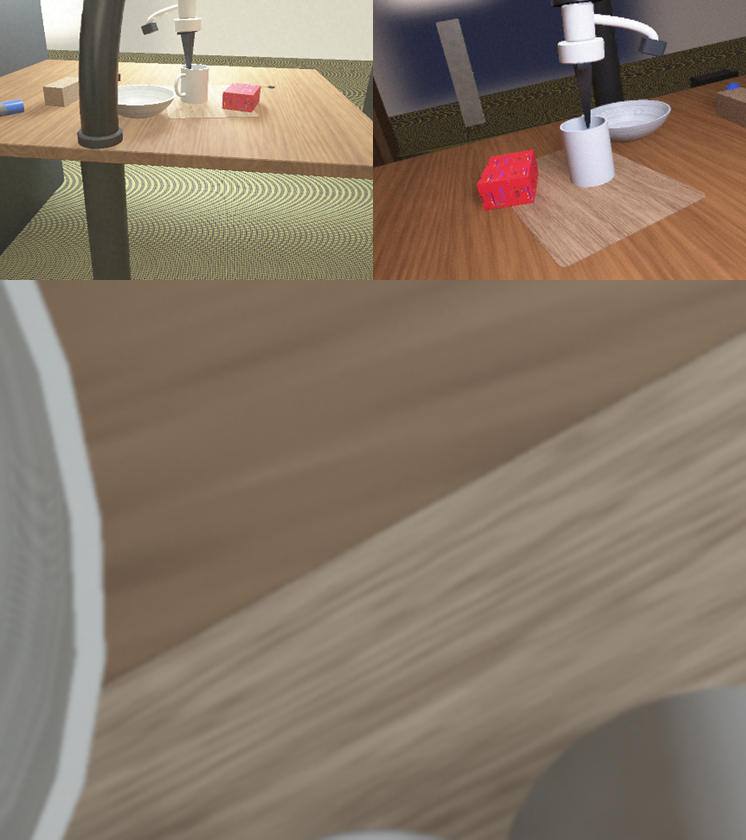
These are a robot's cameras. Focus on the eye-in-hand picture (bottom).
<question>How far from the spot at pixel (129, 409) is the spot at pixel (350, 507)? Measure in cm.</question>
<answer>The distance is about 3.4 cm.</answer>
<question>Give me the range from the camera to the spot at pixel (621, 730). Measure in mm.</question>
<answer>The spot at pixel (621, 730) sits about 184 mm away.</answer>
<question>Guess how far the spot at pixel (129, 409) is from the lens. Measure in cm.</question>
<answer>The spot at pixel (129, 409) sits about 18.8 cm away.</answer>
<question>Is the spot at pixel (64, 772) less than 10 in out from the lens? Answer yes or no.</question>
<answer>Yes</answer>
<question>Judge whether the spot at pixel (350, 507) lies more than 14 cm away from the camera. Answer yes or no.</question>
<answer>Yes</answer>
